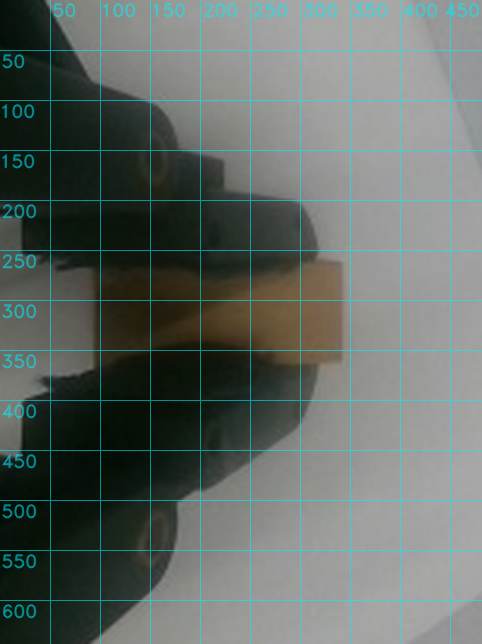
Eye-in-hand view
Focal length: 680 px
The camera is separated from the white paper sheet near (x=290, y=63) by 11.4 cm.
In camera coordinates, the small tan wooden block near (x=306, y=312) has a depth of 9.8 cm.
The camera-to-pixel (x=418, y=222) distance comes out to 12.4 cm.
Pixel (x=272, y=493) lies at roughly 12.5 cm from the camera.
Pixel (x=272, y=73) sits 11.4 cm from the camera.
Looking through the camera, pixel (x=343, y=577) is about 13.2 cm away.
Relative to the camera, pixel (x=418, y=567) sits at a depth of 13.5 cm.
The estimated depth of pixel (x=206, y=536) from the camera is 12.4 cm.
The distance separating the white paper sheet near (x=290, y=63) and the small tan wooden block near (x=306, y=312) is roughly 4.7 cm.
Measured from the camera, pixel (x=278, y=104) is 11.5 cm away.
